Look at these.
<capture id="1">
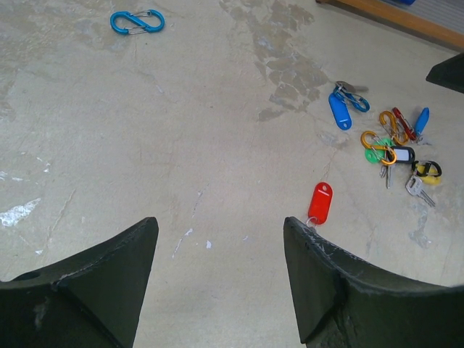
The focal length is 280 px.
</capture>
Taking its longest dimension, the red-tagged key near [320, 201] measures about 2 inches.
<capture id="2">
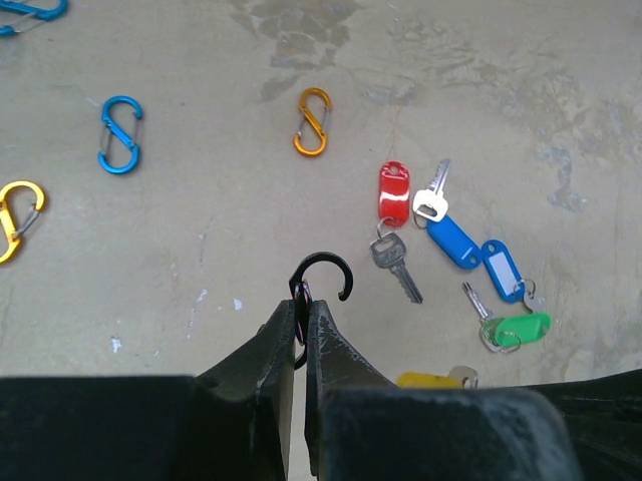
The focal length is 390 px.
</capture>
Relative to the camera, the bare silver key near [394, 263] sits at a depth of 11 inches.
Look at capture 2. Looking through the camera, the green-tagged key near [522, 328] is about 11 inches away.
